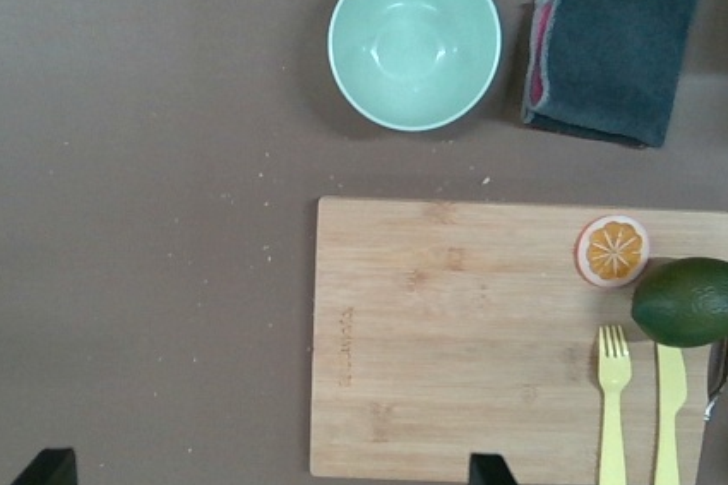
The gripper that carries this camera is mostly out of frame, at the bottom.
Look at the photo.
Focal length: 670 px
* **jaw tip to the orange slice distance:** 43 cm.
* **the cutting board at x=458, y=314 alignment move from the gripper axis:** Right 12 cm, then down 5 cm.
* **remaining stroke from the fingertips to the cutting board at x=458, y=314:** 37 cm.
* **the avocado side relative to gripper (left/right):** Right.
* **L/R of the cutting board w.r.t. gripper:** Right.
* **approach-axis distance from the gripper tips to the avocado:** 30 cm.
